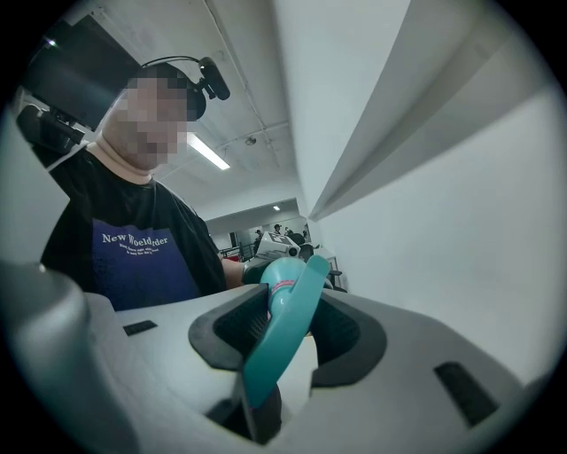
the spot at pixel (x=285, y=124) or the spot at pixel (x=332, y=173) farther away:
The spot at pixel (x=285, y=124).
distance from the spot at pixel (x=377, y=258) to the spot at pixel (x=332, y=173):
0.544 metres.
the spot at pixel (x=407, y=262) camera range:
0.418 metres.
the spot at pixel (x=260, y=125) distance from viewpoint:
1.922 metres.
